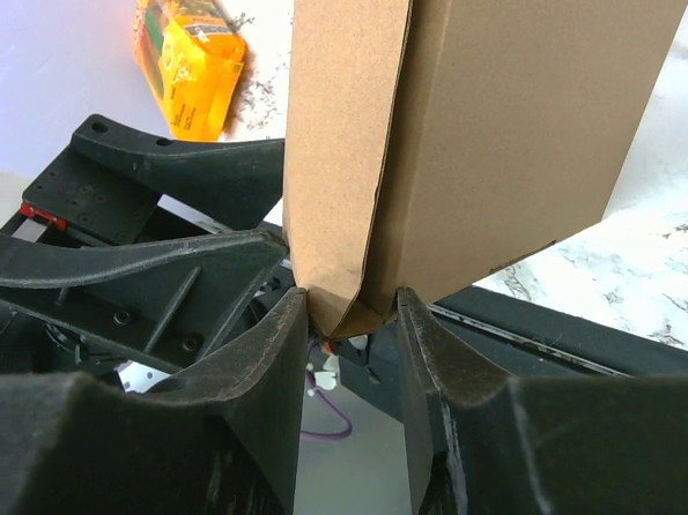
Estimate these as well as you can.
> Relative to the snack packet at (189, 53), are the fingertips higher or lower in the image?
Lower.
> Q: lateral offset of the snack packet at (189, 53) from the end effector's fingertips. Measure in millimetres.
182 millimetres to the left.
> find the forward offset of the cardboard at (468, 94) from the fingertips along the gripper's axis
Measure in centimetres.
Approx. 2.9 centimetres.
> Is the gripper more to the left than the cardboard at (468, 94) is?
Yes.
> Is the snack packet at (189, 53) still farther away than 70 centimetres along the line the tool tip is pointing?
No.
